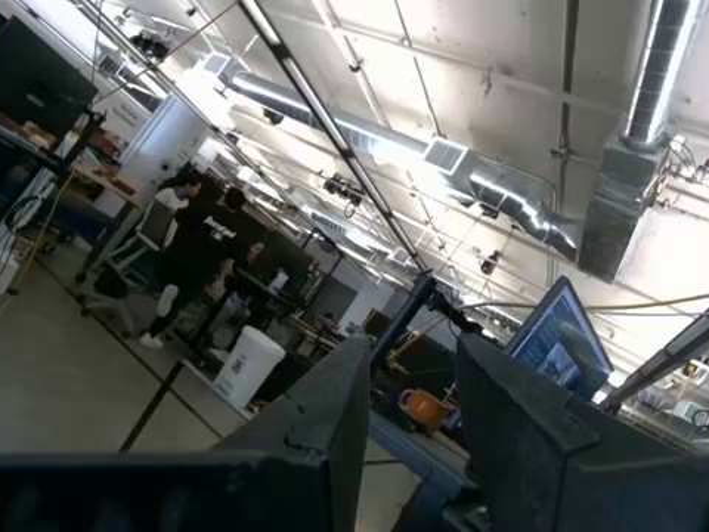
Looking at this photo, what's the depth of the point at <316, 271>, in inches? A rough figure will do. About 201 inches.
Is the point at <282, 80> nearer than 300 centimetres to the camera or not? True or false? false
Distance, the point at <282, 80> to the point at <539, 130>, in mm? My estimate is 2515 millimetres.
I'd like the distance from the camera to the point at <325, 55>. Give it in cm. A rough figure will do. The depth is 409 centimetres.
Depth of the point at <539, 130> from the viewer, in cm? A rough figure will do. I'd say 327 centimetres.
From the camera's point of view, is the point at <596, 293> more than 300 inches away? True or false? false
